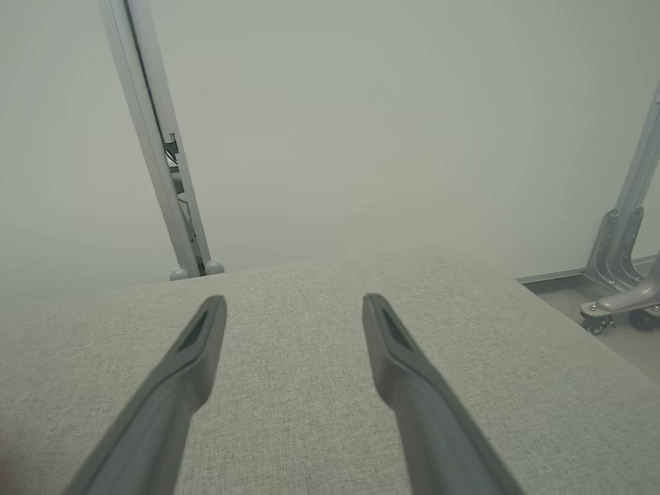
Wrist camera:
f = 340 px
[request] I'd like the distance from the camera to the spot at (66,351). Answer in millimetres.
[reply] 266
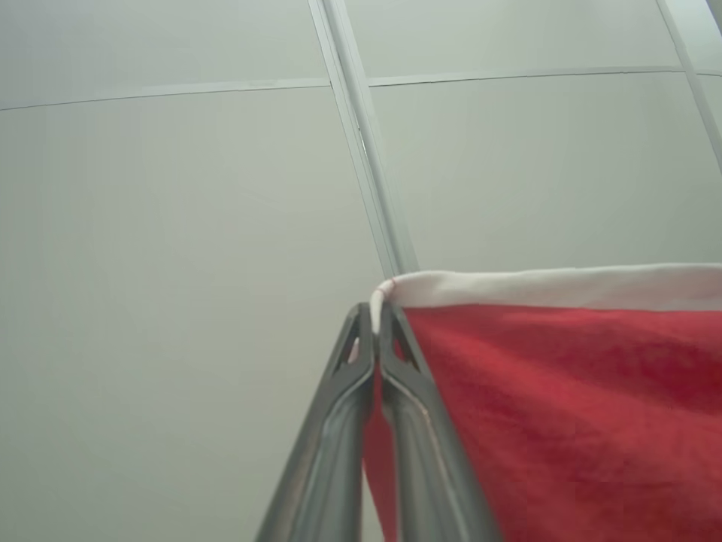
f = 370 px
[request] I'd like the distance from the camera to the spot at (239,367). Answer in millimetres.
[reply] 578
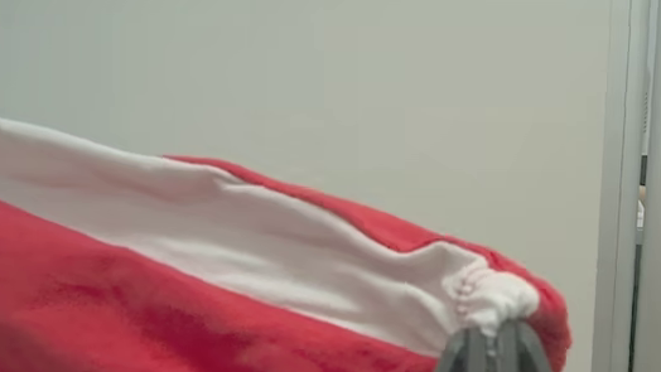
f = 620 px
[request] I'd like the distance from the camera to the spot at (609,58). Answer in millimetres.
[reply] 594
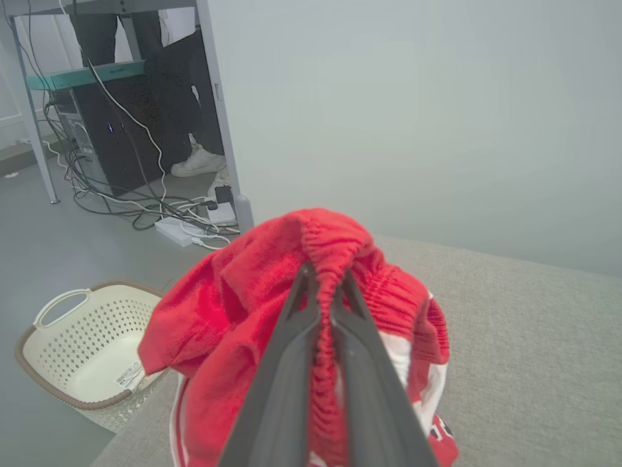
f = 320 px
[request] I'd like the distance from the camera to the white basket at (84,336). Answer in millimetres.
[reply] 717
